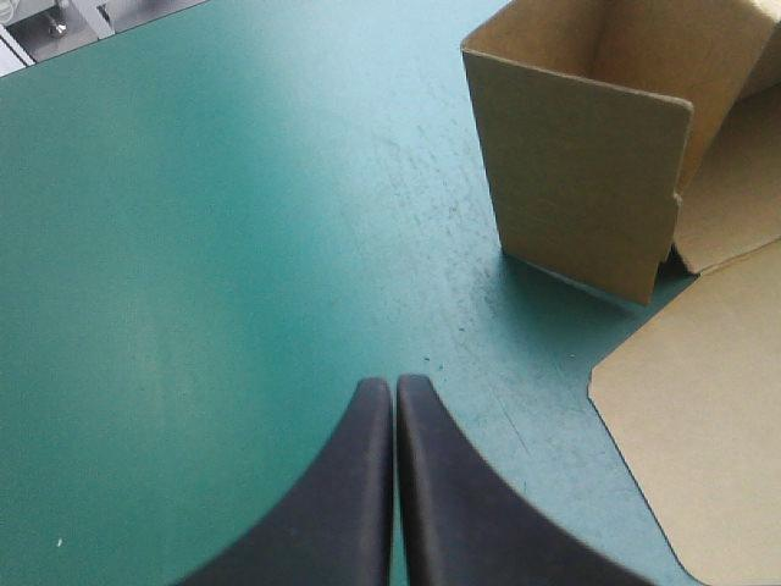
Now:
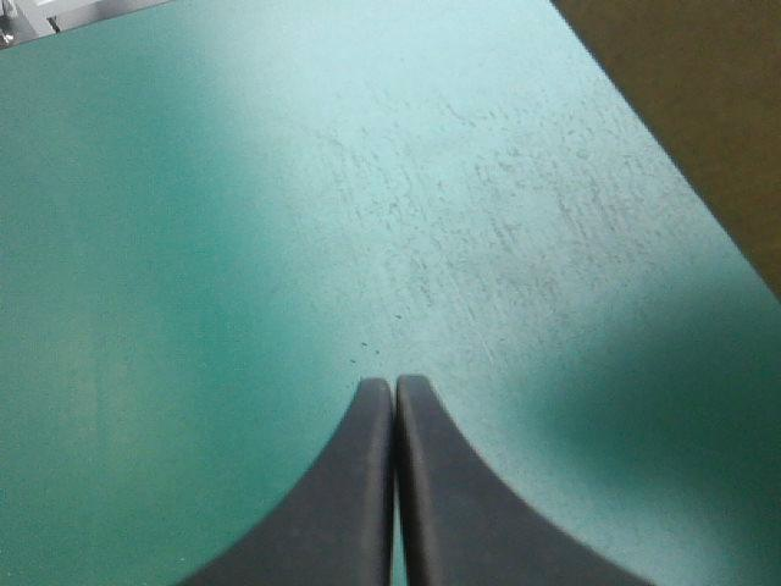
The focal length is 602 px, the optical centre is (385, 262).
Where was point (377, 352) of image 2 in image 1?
[440, 367]
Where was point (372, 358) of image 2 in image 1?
[436, 373]
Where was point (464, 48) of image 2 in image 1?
hidden
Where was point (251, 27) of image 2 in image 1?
[301, 19]
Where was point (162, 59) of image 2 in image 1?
[212, 56]
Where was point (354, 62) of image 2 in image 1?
[408, 55]
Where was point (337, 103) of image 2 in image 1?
[391, 99]
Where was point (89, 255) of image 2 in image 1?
[149, 263]
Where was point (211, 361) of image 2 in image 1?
[273, 374]
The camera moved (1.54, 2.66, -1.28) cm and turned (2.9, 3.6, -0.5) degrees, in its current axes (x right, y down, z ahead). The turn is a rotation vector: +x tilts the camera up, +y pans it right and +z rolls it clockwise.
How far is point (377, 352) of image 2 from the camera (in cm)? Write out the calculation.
Same point in image 1: (440, 367)
Lens distortion: small
Without the rotation = (440, 367) rotated by (-2.9, -3.6, 0.5) degrees = (401, 399)
Disparity in y = 399 - 352 = 47 px
Pixels from centre = 399 - 262 = 137 px
Depth = (focal length × move down - pixels from centre × move ahead) / disparity = (602 × 2.66 - 137 × (-1.28)) / 47 = (1601.32 - (-175.36)) / 47 = 1776.68 / 47 = 37.8 cm
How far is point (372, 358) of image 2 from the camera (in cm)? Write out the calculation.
Same point in image 1: (436, 373)
Lens distortion: small
Without the rotation = (436, 373) rotated by (-2.9, -3.6, 0.5) degrees = (397, 405)
Disparity in y = 405 - 358 = 47 px
Pixels from centre = 405 - 262 = 143 px
Depth = (focal length × move down - pixels from centre × move ahead) / disparity = (602 × 2.66 - 143 × (-1.28)) / 47 = (1601.32 - (-183.04)) / 47 = 1784.36 / 47 = 38.0 cm
